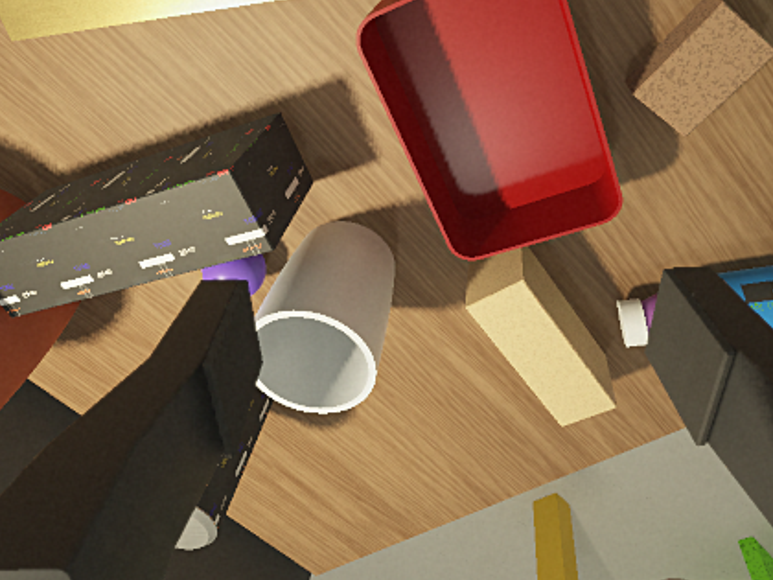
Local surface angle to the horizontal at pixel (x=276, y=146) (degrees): 90°
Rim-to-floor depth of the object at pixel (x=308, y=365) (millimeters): 101 mm
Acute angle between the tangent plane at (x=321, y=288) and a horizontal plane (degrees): 89°
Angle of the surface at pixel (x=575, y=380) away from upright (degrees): 90°
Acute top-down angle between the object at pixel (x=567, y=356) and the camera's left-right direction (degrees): 53°
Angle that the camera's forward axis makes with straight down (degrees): 38°
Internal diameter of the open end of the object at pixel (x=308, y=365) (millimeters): 70 mm
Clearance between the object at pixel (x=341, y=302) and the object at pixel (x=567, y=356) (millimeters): 48 mm
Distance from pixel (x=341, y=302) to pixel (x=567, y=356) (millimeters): 151 mm
